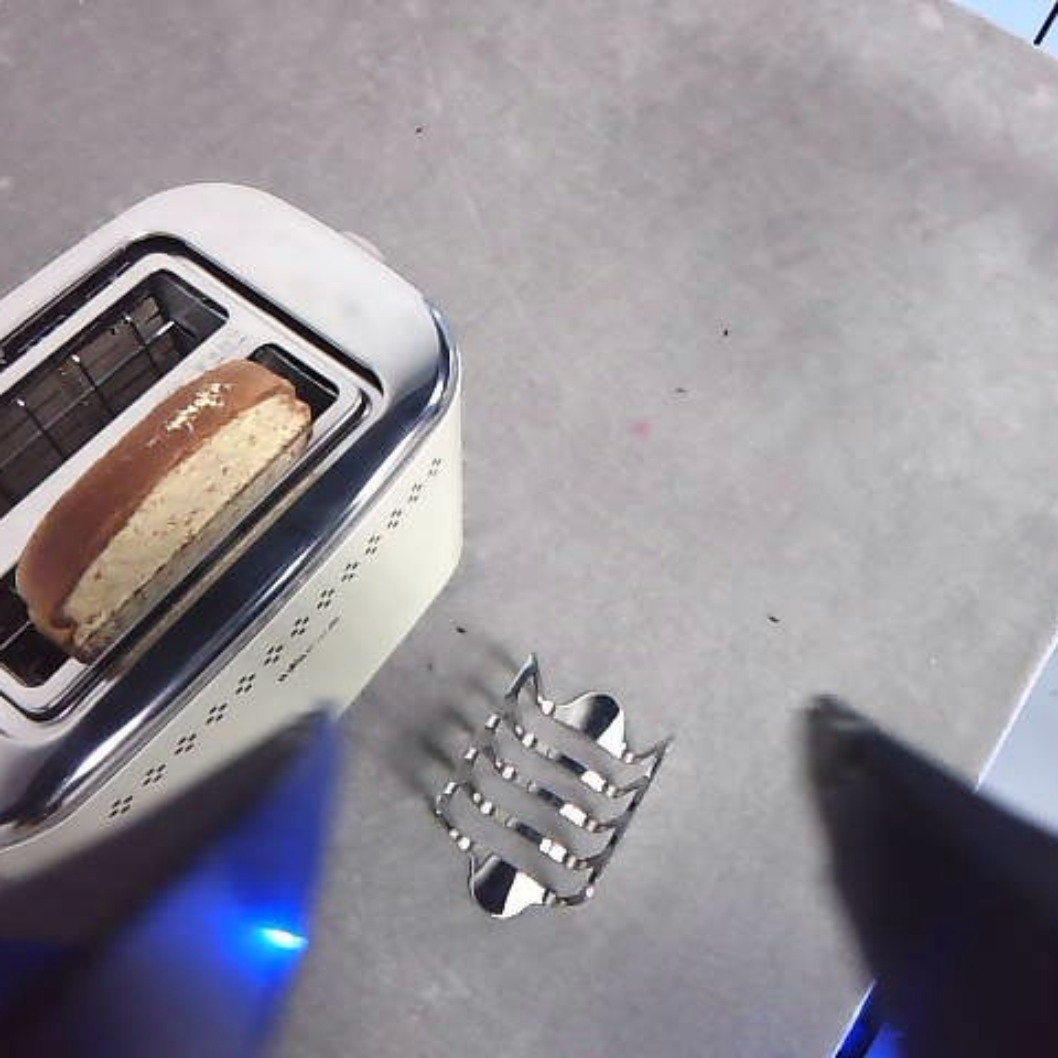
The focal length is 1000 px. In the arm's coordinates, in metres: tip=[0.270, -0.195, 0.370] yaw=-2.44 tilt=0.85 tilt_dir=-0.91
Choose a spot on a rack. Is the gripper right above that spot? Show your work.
Rack: at (552, 785)
Spot straight below the gripper: (537, 969)
Error right in the image ≈ 0.006 m
Error up in the image ≈ 0.081 m
Image right, in the arm's axes = (cos(yaw), sin(yaw)) = (cos(-2.44), sin(-2.44)) = (-0.764, -0.645)
Image up, in the arm's axes = (-sin(yaw), cos(yaw)) = (0.645, -0.764)
Move = error right · image right + error up · image up = 0.006 · (-0.764, -0.645) + 0.081 · (0.645, -0.764) = (0.048, -0.066) m
Goal = tip + move = (0.270, -0.195) + (0.048, -0.066) = (0.318, -0.261) m
Distance to move = √(0.048² + (-0.066)²) = 0.082 m
Lined up (within 0.02 m)? 0.082 ≥ 0.02, so no
